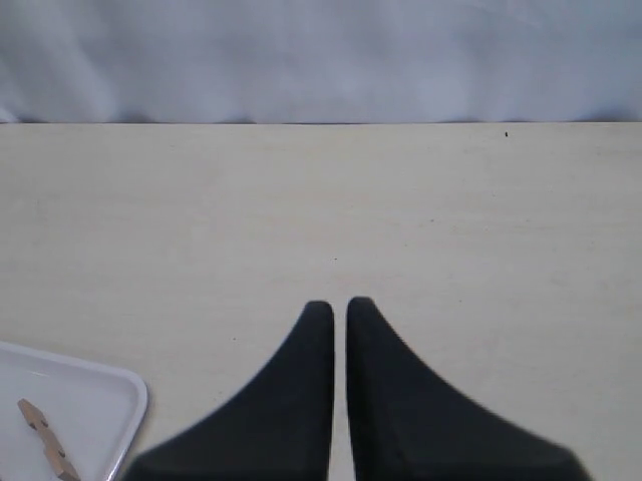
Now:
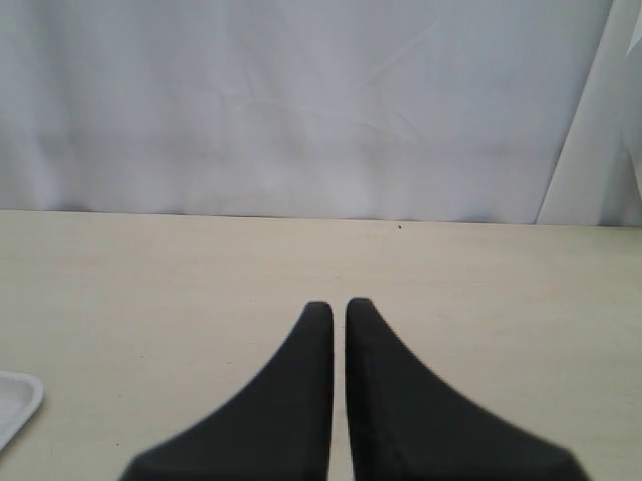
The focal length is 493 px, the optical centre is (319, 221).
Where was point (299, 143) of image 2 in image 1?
[384, 40]
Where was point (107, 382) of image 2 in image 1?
[205, 374]
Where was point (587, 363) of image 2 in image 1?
out of view
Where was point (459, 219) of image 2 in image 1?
[583, 118]
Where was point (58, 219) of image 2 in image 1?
[124, 137]
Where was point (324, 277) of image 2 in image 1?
[416, 221]
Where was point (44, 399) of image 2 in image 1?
[149, 397]
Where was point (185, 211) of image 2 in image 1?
[254, 120]
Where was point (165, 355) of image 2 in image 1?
[255, 338]
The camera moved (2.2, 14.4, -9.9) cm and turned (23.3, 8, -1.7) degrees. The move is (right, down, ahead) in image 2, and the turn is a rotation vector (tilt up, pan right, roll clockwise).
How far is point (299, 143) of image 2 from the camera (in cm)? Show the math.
Match in image 1: (384, 40)
Lens distortion: small
Corrected for the turn = (384, 40) rotated by (-23.3, -8, 1.7) degrees = (314, 250)
Shift in y = 250 - 143 = 107 px
Pixels from centre = 250 - 221 = 29 px
Depth = (focal length * move down - pixels from centre * move ahead) / shift = (493 * 14.4 - 29 * (-9.9)) / 107 = (7099.2 - (-287.1)) / 107 = 7386.3 / 107 = 69.0 cm
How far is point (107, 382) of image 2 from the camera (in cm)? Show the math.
Match in image 1: (205, 374)
Lens distortion: small
Corrected for the turn = (205, 374) rotated by (-23.3, -8, 1.7) degrees = (77, 654)
Shift in y = 654 - 382 = 272 px
Pixels from centre = 654 - 221 = 433 px
Depth = (focal length * move down - pixels from centre * move ahead) / shift = (493 * 14.4 - 433 * (-9.9)) / 272 = (7099.2 - (-4286.7)) / 272 = 11385.9 / 272 = 41.9 cm
